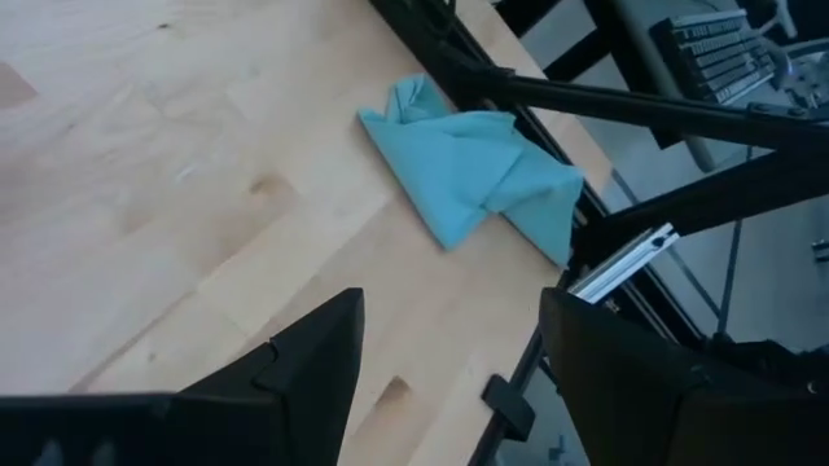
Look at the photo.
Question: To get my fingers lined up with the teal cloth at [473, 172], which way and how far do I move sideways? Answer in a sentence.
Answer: The lateral shift required before the jaws line up with the teal cloth is 1.4 inches to the right.

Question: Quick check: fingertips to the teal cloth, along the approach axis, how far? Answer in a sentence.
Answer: Counting only the direction the gripper points, the teal cloth is ahead of the jaw tips by 10.3 inches.

